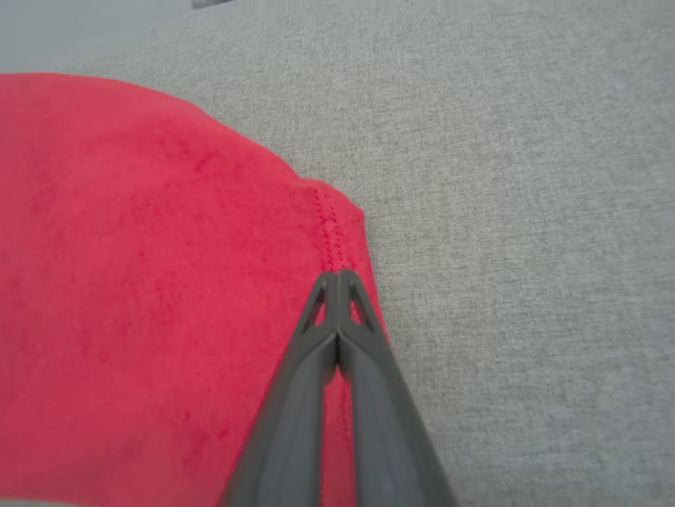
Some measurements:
(1) Range to point (393, 300), in cm? A rough figure will do.
Solution: The camera is 13 cm from point (393, 300).
(2) Which is farther from the spot the photo was taken from, point (44, 153) or point (247, 338)?
Solution: Point (44, 153), I'd say.
(3) Point (567, 210) — depth, in cm? A rough figure will do.
Solution: Looks like 13 cm.
(4) depth of point (492, 408)
(Unit: cm) A rough figure will do.
Solution: The camera is 11 cm from point (492, 408).
(5) Checking: how far is point (639, 94) from my camera right now, in cm? A rough figure will do.
Solution: Close to 15 cm.
(6) How far does point (53, 324) lie from the point of view of this shot, in cm? A rough figure will do.
Solution: Depth: 13 cm.
(7) Let me check the distance from point (567, 210) to point (639, 94). (Unit: cm) A rough figure will do.
Solution: Roughly 7 cm in a straight line.
(8) What's the straight distance from point (44, 153) over to point (247, 338), in cm? A rough figure will do.
Solution: That's roughly 12 cm.
